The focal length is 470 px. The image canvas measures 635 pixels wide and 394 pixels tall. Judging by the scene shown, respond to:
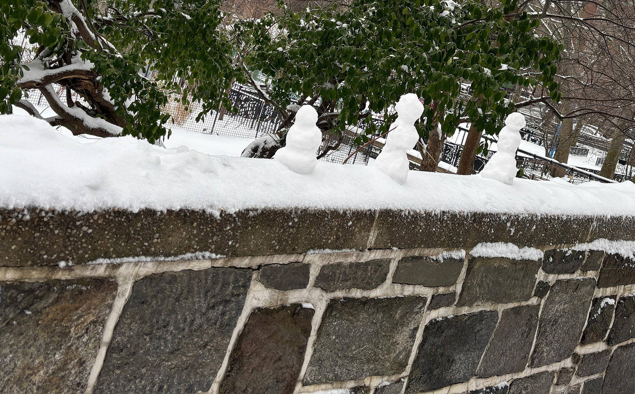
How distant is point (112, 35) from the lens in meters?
4.20

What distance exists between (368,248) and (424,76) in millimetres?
2149

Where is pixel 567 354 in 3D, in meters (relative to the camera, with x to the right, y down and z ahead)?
(1.23, 0.78, 2.34)

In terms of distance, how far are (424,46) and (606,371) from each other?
2188 mm

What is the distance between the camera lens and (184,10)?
378cm

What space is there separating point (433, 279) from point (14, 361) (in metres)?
1.27

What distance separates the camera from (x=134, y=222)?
105cm

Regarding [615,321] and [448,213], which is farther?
[615,321]

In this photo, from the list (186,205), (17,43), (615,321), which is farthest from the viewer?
(17,43)

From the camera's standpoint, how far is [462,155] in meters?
6.42

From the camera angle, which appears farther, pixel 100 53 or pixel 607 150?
pixel 607 150

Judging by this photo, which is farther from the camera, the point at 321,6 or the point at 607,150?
the point at 607,150

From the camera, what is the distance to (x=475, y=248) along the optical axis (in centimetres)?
175

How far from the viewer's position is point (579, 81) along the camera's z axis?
7.39 m

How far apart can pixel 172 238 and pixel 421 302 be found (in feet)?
3.18

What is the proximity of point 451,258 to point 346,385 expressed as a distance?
577 millimetres

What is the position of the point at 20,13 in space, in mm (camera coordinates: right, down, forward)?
(-1252, -775, 2004)

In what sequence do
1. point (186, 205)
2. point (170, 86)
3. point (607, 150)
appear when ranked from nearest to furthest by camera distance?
point (186, 205) < point (170, 86) < point (607, 150)

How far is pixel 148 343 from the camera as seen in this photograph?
1.21 m

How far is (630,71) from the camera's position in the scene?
8.46 metres

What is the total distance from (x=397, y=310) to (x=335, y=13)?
123 inches

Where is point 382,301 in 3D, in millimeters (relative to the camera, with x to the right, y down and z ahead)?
(219, 354, 1610)

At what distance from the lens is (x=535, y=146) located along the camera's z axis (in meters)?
23.6
